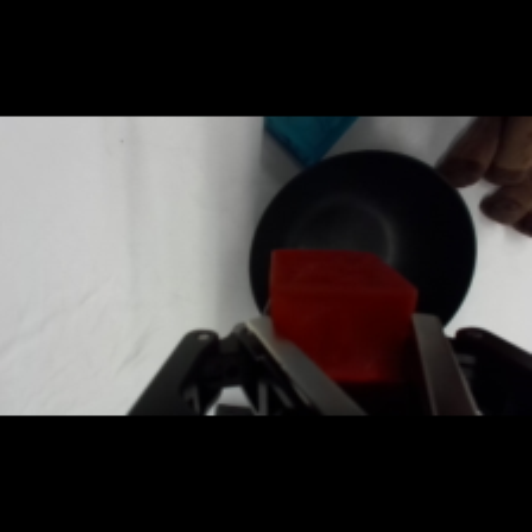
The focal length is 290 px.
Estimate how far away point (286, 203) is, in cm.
23.7
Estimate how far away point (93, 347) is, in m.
0.308
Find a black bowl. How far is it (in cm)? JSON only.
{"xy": [395, 207], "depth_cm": 26.4}
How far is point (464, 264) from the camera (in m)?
0.232
